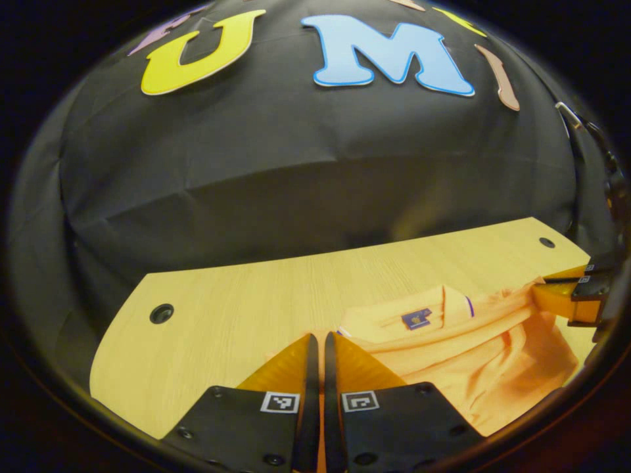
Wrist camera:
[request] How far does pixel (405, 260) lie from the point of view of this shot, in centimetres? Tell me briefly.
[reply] Pixel (405, 260) lies at roughly 34.3 centimetres from the camera.
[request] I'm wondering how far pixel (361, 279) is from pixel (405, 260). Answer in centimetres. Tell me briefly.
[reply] The 3D distance between pixel (405, 260) and pixel (361, 279) comes to 9.5 centimetres.
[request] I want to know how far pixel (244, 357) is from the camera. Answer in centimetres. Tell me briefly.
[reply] The estimated depth of pixel (244, 357) from the camera is 20.4 centimetres.
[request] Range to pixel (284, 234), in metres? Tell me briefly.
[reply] Measured from the camera, pixel (284, 234) is 0.410 metres away.
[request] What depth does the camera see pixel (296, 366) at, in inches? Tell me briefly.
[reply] The distance between the lens and pixel (296, 366) is 3.8 inches.
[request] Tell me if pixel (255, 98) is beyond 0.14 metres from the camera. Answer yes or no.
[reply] Yes
